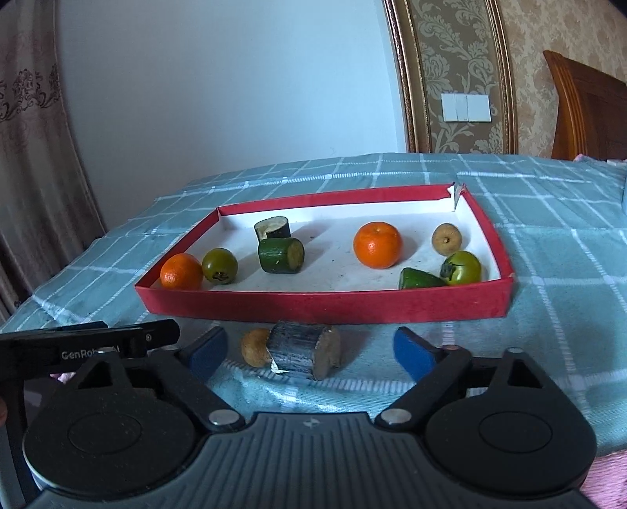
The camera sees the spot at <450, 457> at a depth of 1.6 inches.
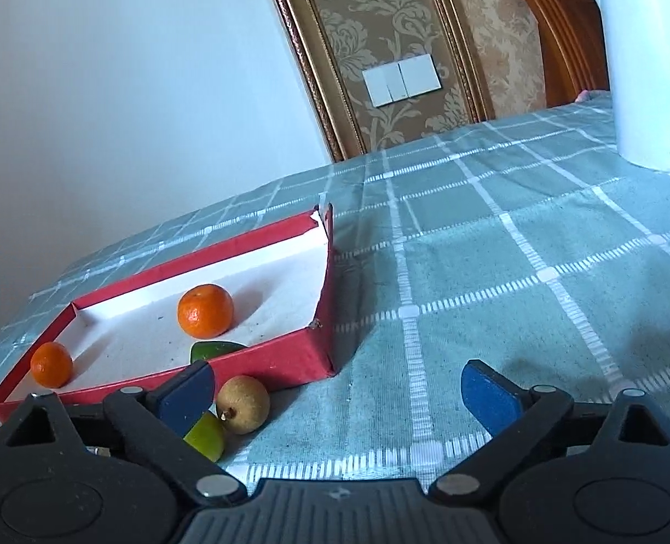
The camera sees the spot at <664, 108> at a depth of 10.1 inches.
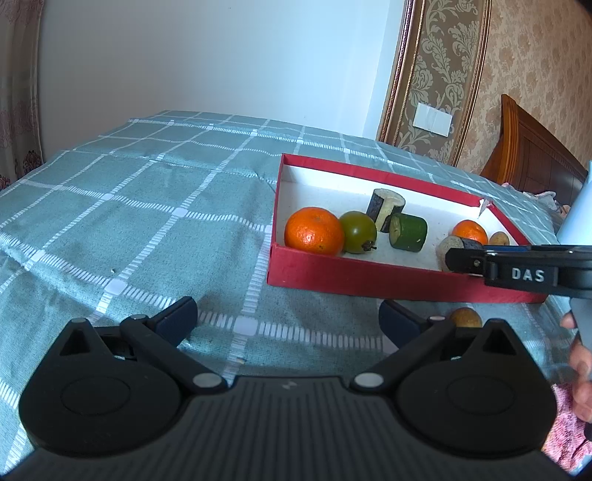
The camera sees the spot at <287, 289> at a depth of 7.2 inches.
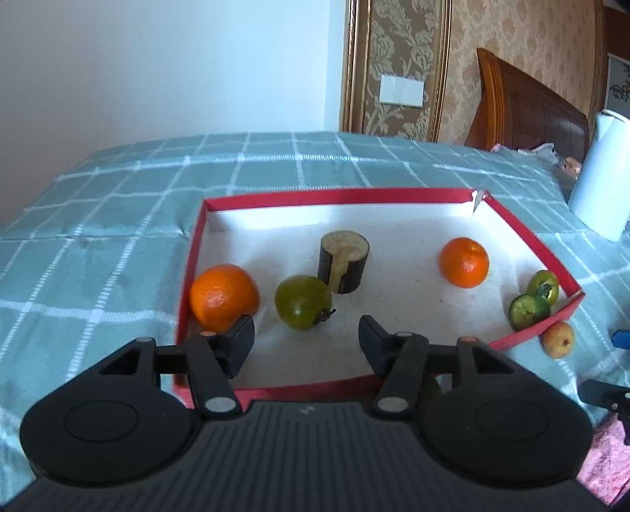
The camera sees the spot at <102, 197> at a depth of 13.1 inches.
